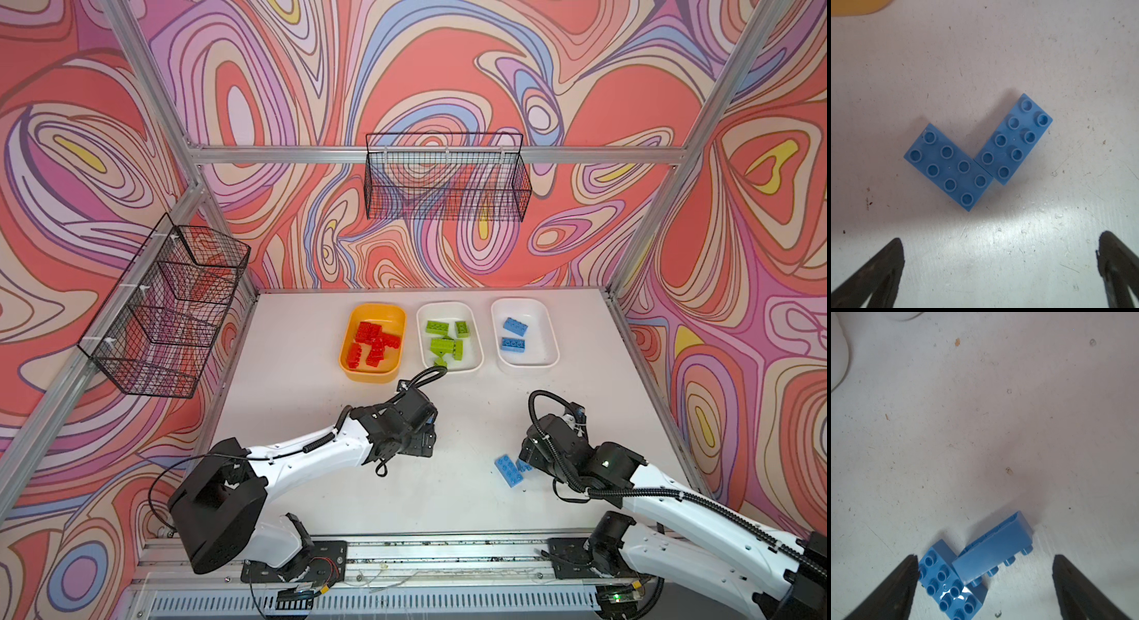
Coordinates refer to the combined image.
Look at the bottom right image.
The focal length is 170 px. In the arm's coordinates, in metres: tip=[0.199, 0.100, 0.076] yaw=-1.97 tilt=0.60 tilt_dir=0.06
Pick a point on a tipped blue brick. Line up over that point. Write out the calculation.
Tipped blue brick: at (995, 546)
Going straight down, the gripper lands at: (996, 540)
Error right in the image ≈ -0.001 m
Error up in the image ≈ -0.005 m
Image right, in the arm's axes = (cos(yaw), sin(yaw)) = (cos(-1.97), sin(-1.97)) = (-0.389, -0.921)
Image up, in the arm's axes = (-sin(yaw), cos(yaw)) = (0.921, -0.389)
Move = error right × image right + error up × image up = -0.001 × (-0.389, -0.921) + (-0.005) × (0.921, -0.389) = (-0.004, 0.003) m
Target = tip + move = (0.199, 0.100) + (-0.004, 0.003) = (0.195, 0.103) m
Distance to move = √((-0.004)² + 0.003²) = 0.005 m
Lined up before moving (within 0.02 m)? 0.005 < 0.02, so yes
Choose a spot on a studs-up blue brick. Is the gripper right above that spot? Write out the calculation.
Studs-up blue brick: at (950, 581)
Going straight down, the gripper lands at: (996, 540)
Error right in the image ≈ -0.044 m
Error up in the image ≈ -0.042 m
Image right, in the arm's axes = (cos(yaw), sin(yaw)) = (cos(-1.97), sin(-1.97)) = (-0.389, -0.921)
Image up, in the arm's axes = (-sin(yaw), cos(yaw)) = (0.921, -0.389)
Move = error right × image right + error up × image up = -0.044 × (-0.389, -0.921) + (-0.042) × (0.921, -0.389) = (-0.022, 0.057) m
Target = tip + move = (0.199, 0.100) + (-0.022, 0.057) = (0.177, 0.157) m
Distance to move = √((-0.022)² + 0.057²) = 0.061 m
Lined up (within 0.02 m)? 0.061 ≥ 0.02, so no
